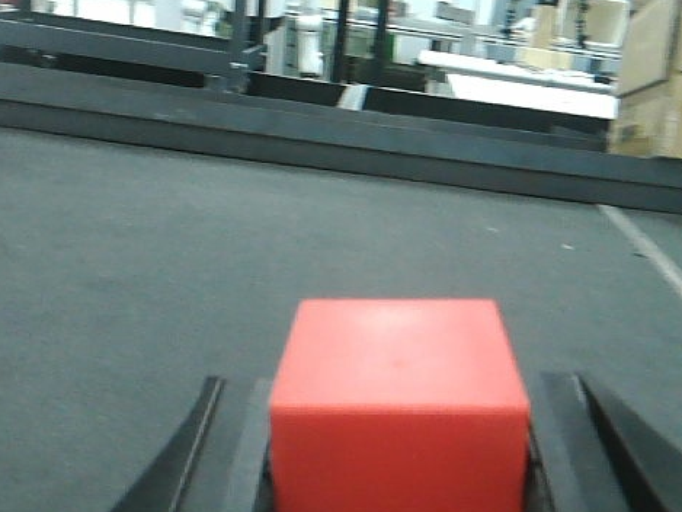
Prompt: What's the distance from my viewpoint to the point at (44, 29)?
[a] 163.7 centimeters [b] 312.5 centimeters [c] 85.8 centimeters
Response: [a] 163.7 centimeters

Prompt: Not the pixel distance, the real one: how far is the point at (224, 450) from the dark grey mat at pixel (144, 253)?
[a] 39.4 centimeters [b] 65.8 centimeters
Response: [b] 65.8 centimeters

Prompt: Looking at this photo, what's the depth of the dark grey mat at pixel (144, 253)?
[a] 72.9 centimeters [b] 273.7 centimeters [c] 176.1 centimeters [d] 113.3 centimeters
Response: [a] 72.9 centimeters

Prompt: i need the depth for the magnetic block at pixel (400, 442)
[a] 4.5 centimeters [b] 9.4 centimeters
Response: [b] 9.4 centimeters

Prompt: Compute the depth of the point at (551, 186) in camera coordinates.
[a] 106.5 centimeters [b] 50.8 centimeters [c] 24.3 centimeters
Response: [a] 106.5 centimeters

Prompt: Camera distance of the point at (86, 377)?
[a] 14.8 centimeters [b] 99.3 centimeters [c] 27.9 centimeters [d] 52.7 centimeters
Response: [d] 52.7 centimeters

Prompt: Looking at this photo, what's the depth of the point at (610, 176)?
[a] 206.1 centimeters [b] 104.5 centimeters
Response: [b] 104.5 centimeters

